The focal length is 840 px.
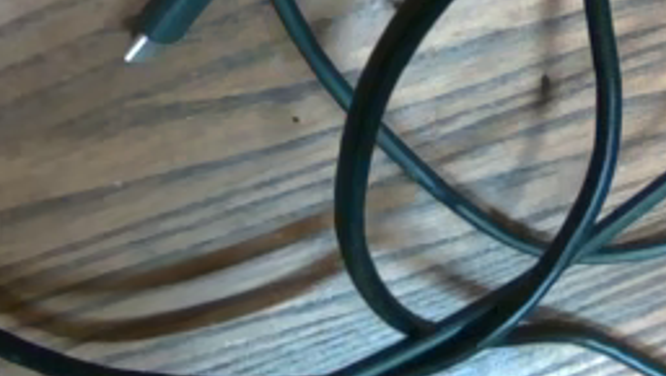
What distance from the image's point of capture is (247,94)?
6.79 inches

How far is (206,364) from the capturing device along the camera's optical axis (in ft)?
0.620

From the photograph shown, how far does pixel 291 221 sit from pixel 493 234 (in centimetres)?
4.4

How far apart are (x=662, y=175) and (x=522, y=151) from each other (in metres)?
0.033

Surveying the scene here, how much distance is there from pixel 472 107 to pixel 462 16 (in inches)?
0.77

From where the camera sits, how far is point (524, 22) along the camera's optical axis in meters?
0.173

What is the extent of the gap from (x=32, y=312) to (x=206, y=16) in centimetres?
7.0

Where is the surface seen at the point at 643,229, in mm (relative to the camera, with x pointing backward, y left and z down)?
(-189, -72, 10)

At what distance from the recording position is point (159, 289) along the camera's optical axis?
0.183 metres

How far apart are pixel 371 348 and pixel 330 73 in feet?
0.209

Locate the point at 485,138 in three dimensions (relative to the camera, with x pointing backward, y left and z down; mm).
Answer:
(-179, -33, -11)

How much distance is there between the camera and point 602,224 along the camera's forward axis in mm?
184

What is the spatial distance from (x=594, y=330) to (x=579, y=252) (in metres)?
0.022

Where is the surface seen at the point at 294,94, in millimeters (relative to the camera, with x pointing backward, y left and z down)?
(-173, 7, -19)

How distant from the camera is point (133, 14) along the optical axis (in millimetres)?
166

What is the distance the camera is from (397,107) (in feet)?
0.577

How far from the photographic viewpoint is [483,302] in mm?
186

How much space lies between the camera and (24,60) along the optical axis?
16.7cm
